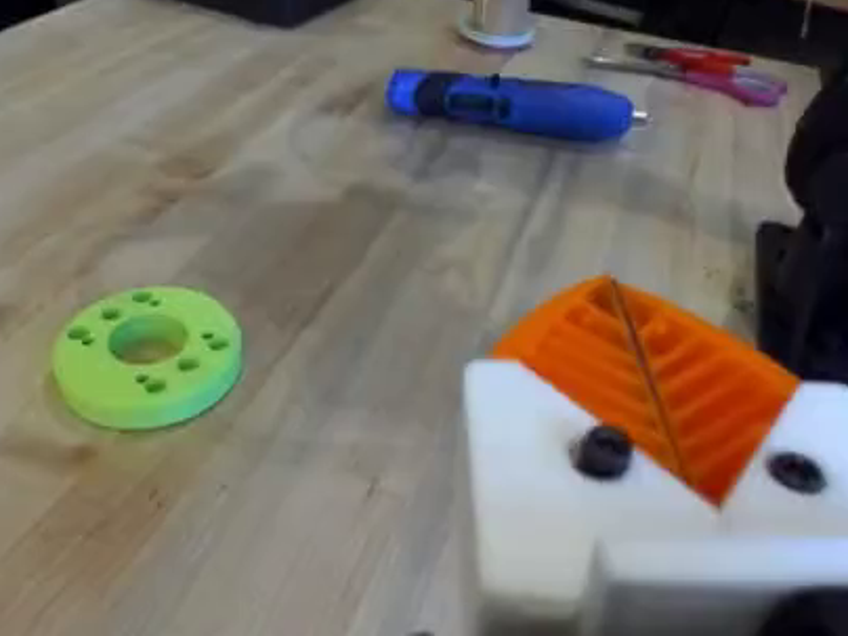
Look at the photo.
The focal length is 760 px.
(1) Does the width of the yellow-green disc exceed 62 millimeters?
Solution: yes
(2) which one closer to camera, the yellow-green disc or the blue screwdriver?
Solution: The yellow-green disc sits closer.
